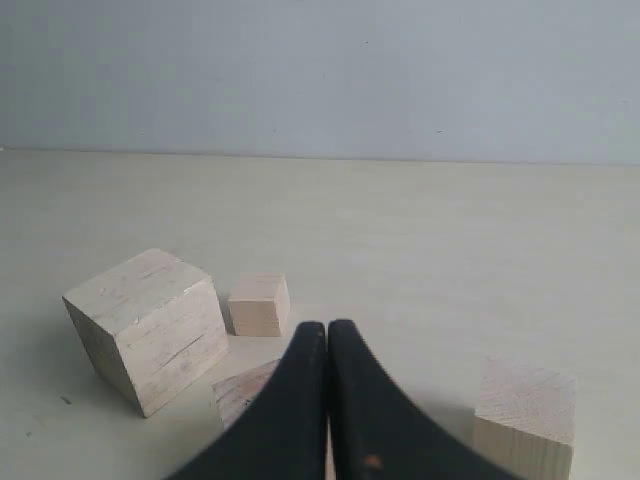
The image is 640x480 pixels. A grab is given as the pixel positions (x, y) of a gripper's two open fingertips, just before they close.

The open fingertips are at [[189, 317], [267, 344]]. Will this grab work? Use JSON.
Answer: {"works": false, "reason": "slips"}

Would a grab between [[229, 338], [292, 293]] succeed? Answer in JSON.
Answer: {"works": false, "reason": "blocked"}

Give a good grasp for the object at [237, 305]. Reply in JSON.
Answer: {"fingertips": [[279, 348], [288, 284]]}

